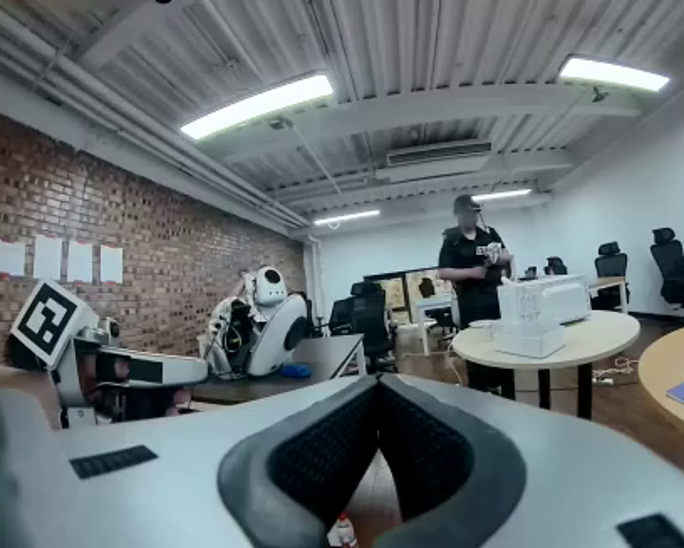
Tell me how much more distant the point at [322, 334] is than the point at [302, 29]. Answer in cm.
325
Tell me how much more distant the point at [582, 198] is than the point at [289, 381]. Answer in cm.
193
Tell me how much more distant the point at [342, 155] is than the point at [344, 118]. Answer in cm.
108
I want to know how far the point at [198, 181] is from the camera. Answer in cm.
292
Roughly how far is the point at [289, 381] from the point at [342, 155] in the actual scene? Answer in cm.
313
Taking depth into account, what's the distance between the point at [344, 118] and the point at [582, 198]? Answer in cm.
416
